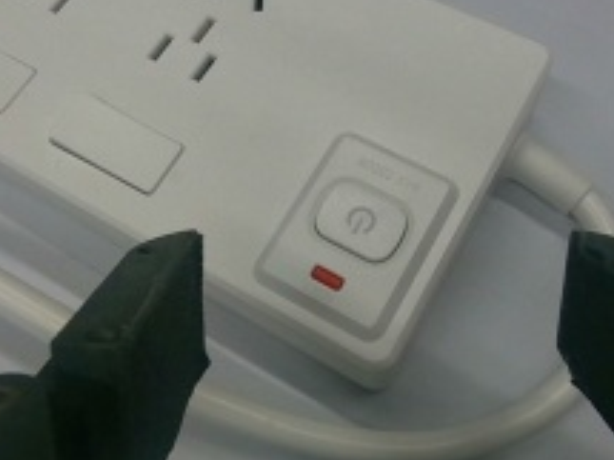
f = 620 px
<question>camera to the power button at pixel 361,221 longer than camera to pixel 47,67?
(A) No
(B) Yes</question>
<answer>(A) No</answer>
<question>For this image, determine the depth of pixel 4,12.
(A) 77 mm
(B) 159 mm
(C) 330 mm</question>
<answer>(B) 159 mm</answer>
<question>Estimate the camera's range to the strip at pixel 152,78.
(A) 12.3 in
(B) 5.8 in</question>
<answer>(B) 5.8 in</answer>
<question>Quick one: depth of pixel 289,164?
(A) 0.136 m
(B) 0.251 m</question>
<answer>(A) 0.136 m</answer>
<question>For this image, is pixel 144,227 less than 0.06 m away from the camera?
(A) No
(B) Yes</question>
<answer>(A) No</answer>
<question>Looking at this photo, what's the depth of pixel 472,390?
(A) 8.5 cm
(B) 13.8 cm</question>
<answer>(B) 13.8 cm</answer>
